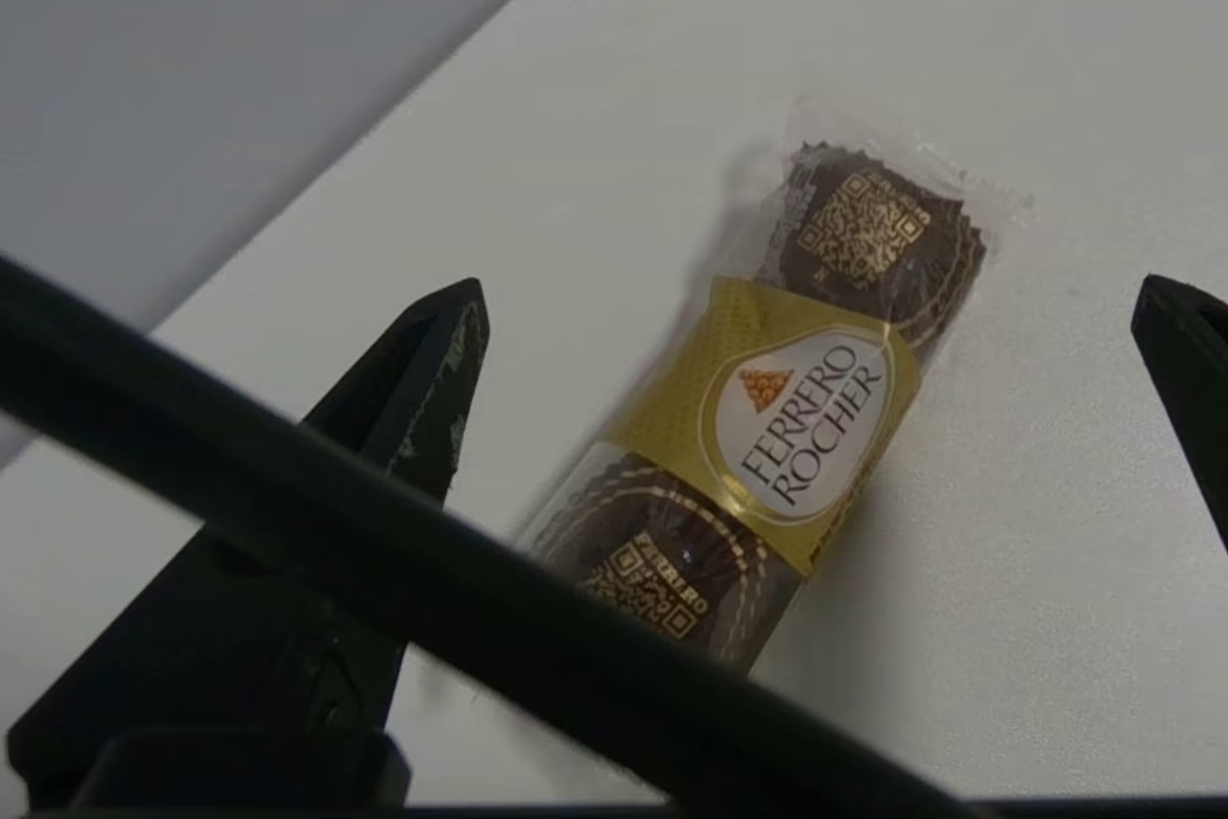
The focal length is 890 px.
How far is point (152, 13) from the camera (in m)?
0.17
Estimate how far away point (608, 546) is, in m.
0.14
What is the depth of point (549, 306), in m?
0.20
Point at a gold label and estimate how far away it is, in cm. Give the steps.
Pixel: (766, 416)
Edges: (712, 499), (843, 309)
Size in the image = √((843 - 712)² + (499 - 309)²) = 231 px
Real size ≈ 4.0 cm
Distance from the camera = focal length · real size / size in the image = 890 · 4.0 / 231 = 15.4 cm
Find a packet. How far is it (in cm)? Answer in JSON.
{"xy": [686, 521], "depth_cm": 14.1}
